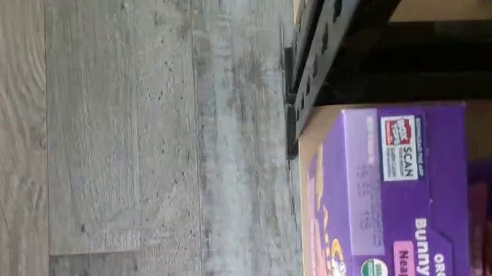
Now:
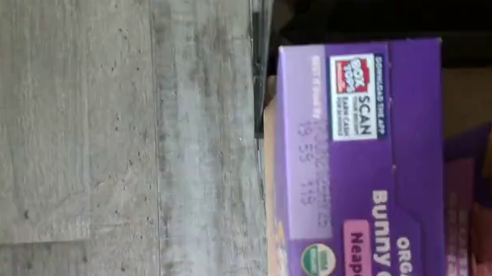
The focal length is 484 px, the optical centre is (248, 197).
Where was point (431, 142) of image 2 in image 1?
[459, 182]
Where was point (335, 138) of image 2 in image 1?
[385, 179]
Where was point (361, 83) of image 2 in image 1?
[405, 137]
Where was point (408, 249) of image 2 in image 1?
[442, 262]
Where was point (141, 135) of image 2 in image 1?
[185, 157]
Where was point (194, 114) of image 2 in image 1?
[232, 138]
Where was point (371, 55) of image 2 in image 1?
[412, 116]
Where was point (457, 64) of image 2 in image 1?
[471, 97]
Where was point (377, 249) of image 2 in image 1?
[419, 262]
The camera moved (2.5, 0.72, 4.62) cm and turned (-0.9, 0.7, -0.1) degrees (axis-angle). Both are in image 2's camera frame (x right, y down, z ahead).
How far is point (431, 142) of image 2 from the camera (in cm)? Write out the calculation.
Match in image 1: (459, 182)
Lens distortion: small
Without the rotation = (459, 182) rotated by (0.9, -0.7, 0.1) degrees = (452, 175)
Shift in y = 175 − 142 = 33 px
Pixels from centre = 175 − 197 = -22 px
Depth = (focal length × move down − pixels from centre × move ahead) ÷ shift = (484 × 0.72 − (-22) × 4.62) ÷ 33 = (348.48 − (-101.64)) ÷ 33 = 450.12 ÷ 33 = 13.6 cm
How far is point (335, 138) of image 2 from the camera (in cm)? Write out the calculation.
Match in image 1: (385, 179)
Lens distortion: small
Without the rotation = (385, 179) rotated by (0.9, -0.7, 0.1) degrees = (379, 172)
Shift in x = 379 − 335 = 44 px
Pixels from centre = 379 − 248 = 131 px
Depth = (focal length × move right − pixels from centre × move ahead) ÷ shift = (484 × 2.5 − 131 × 4.62) ÷ 44 = (1210 − 605.22) ÷ 44 = 604.78 ÷ 44 = 13.7 cm
